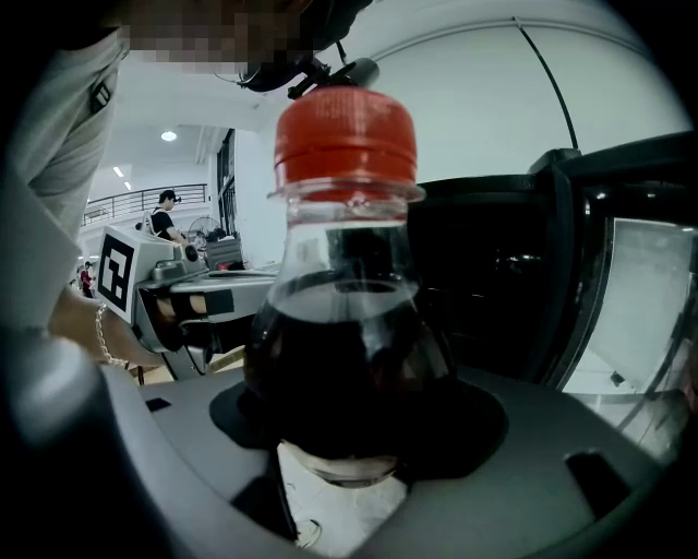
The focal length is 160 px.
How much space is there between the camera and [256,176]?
1.920 meters

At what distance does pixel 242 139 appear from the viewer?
198.9 cm

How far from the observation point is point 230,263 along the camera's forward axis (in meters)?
1.913

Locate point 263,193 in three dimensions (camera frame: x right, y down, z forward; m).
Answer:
(-1.135, -1.082, 1.896)

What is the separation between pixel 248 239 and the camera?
8.250 feet

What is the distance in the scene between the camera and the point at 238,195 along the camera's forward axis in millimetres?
2466

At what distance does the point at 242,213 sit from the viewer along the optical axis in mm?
2472

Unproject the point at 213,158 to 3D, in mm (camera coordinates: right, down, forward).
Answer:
(-4856, -4174, 4129)

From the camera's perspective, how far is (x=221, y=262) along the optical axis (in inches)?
72.51

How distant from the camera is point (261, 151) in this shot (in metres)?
1.728

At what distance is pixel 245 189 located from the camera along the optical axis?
221.9 centimetres
